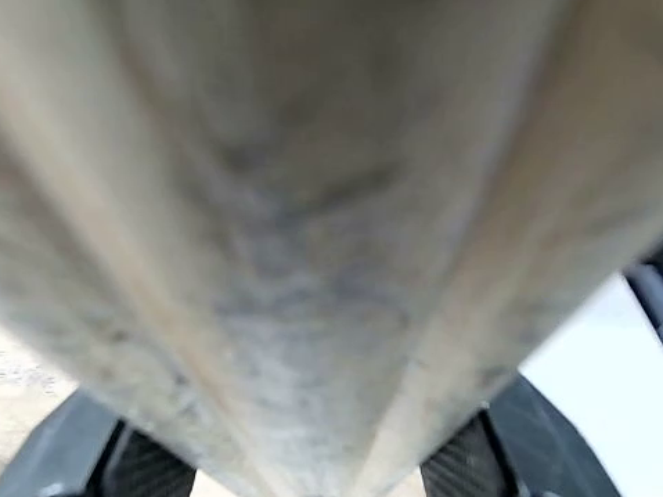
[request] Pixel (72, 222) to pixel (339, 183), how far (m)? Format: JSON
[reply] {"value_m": 0.024}
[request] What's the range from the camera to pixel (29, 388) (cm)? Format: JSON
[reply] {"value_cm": 18.7}
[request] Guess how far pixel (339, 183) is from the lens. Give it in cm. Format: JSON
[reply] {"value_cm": 3.4}
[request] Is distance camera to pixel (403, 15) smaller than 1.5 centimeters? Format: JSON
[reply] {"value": false}
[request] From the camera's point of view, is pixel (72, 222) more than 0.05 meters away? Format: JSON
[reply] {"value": false}
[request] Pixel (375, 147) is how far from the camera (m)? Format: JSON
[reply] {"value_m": 0.033}
